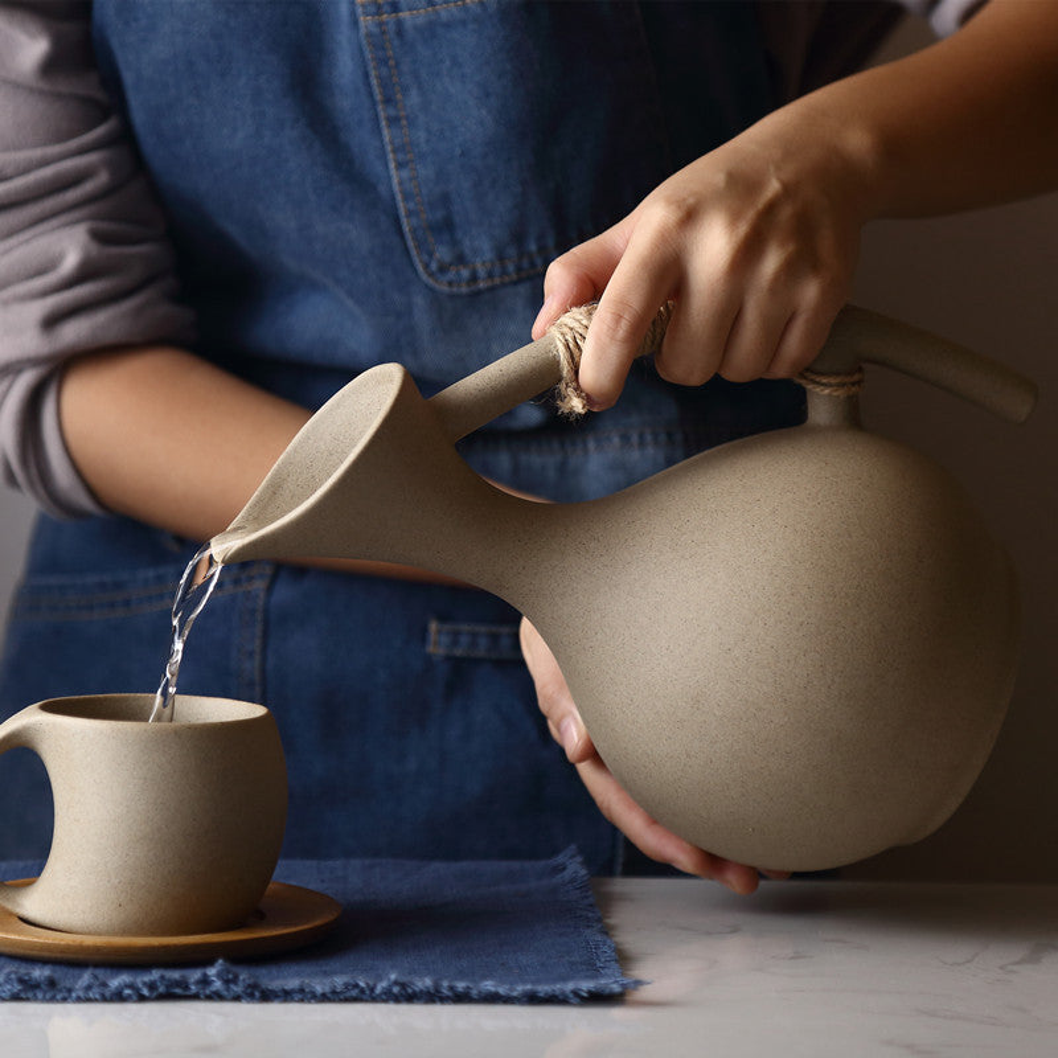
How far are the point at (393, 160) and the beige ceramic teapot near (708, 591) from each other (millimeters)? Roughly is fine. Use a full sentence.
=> Going straight from the point at (393, 160) to the beige ceramic teapot near (708, 591) covers 305 mm.
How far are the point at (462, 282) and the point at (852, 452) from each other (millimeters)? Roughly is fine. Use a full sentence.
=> Going straight from the point at (462, 282) to the point at (852, 452) covers 251 mm.
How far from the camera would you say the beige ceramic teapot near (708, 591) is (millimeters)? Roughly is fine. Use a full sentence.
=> From the look of it, the beige ceramic teapot near (708, 591) is 761 mm from the camera.
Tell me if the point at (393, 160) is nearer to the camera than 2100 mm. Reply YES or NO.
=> YES
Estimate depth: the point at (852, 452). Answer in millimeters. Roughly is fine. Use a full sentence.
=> Along the camera's viewing axis, the point at (852, 452) is 791 mm out.
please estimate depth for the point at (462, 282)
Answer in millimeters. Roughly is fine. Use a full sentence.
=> The z-distance from the camera to the point at (462, 282) is 970 mm.
